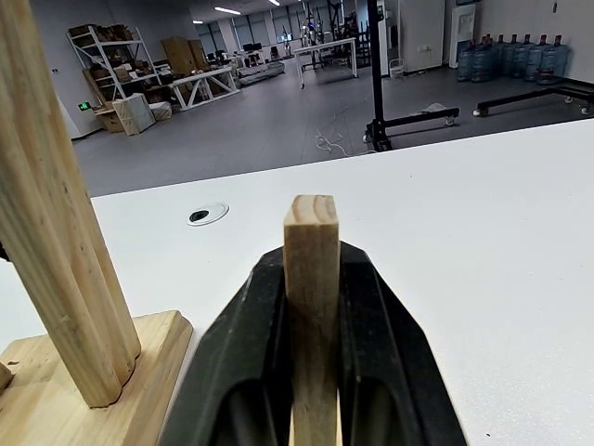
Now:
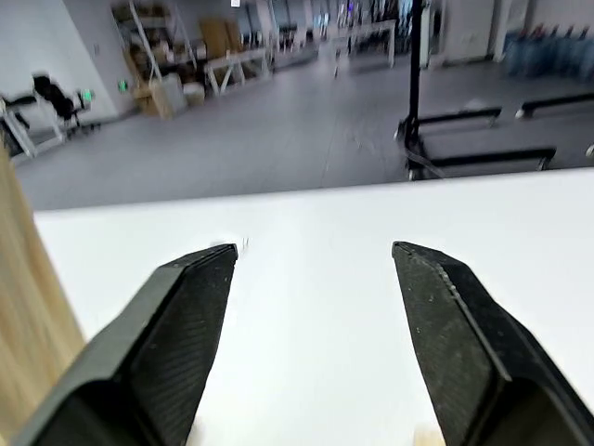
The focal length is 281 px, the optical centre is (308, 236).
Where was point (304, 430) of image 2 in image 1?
hidden
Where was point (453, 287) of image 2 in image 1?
on the gripper
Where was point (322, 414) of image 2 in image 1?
hidden
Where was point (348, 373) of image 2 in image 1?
hidden
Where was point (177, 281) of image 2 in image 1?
on the gripper
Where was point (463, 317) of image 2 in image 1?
on the gripper
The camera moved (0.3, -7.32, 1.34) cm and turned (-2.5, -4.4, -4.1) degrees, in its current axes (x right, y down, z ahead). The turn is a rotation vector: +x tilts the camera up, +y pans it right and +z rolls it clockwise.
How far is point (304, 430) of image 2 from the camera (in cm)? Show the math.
In image 1: hidden, so can't triangulate
Depth: about 19.4 cm
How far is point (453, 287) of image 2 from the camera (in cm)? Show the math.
In image 1: it moves with the camera, so can't triangulate
Depth: about 6.5 cm
